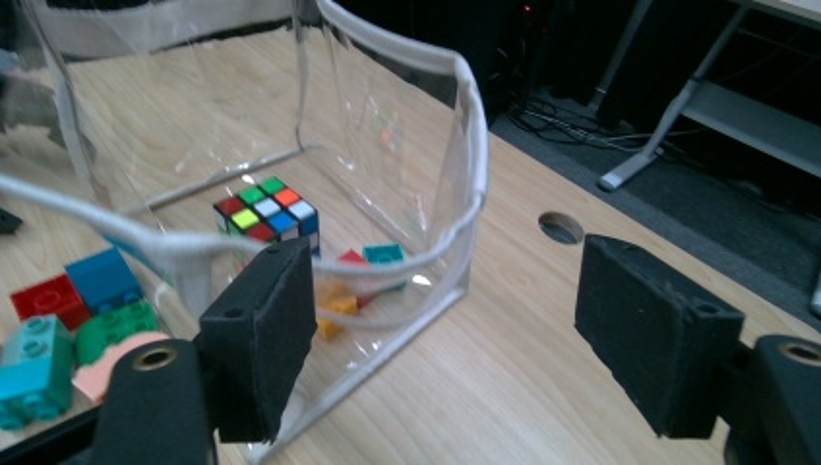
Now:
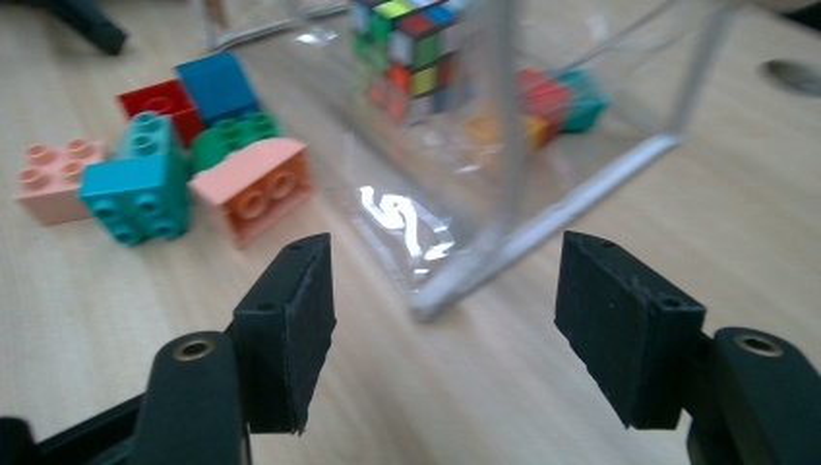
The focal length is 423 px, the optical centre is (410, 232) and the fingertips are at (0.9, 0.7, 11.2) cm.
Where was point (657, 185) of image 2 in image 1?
[444, 331]
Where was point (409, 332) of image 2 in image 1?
out of view
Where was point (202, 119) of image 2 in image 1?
[87, 306]
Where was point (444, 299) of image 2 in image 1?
[270, 450]
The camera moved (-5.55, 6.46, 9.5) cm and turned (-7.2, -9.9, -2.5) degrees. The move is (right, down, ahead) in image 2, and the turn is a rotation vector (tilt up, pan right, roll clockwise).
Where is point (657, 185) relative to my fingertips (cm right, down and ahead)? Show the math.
In image 1: (444, 331)
Lens distortion: small
With the camera's turn undone = (444, 331) rotated by (7.2, 9.9, 2.5) degrees = (515, 281)
Shift in x = 515 - 657 = -142 px
Pixels from centre = 515 - 410 = 105 px
Depth = (focal length · move right - pixels from centre · move ahead) / shift = (423 · (-5.55) - 105 · 9.5) / (-142) = (-2347.65 - 997.5) / (-142) = -3345.15 / (-142) = 23.6 cm
Right of the camera = (x - centre x) · depth / focal length = (657 - 410) · 23.6 / 423 = 13.8 cm
Down from the camera = (y - centre y) · depth / focal length = (185 - 232) · 23.6 / 423 = -2.6 cm
Offset = (right, down, depth) - fingertips = (13.8, -2.6, 23.6) - (0.9, 0.7, 11.2) = (12.9, -3.3, 12.4) cm
Between the fingers? no
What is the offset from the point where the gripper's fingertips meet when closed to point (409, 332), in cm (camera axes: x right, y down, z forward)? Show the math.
In image 1: out of view, so can't triangulate
Estimated depth ≈ 17.4 cm
Right of the camera = (x - centre x) · depth / focal length = (409 - 410) · 17.4 / 423 = 0.0 cm
Down from the camera = (y - centre y) · depth / focal length = (332 - 232) · 17.4 / 423 = 4.1 cm
Offset = (right, down, depth) - fingertips = (0.0, 4.1, 17.4) - (0.9, 0.7, 11.2) = (-0.9, 3.4, 6.2) cm
Between the fingers? no
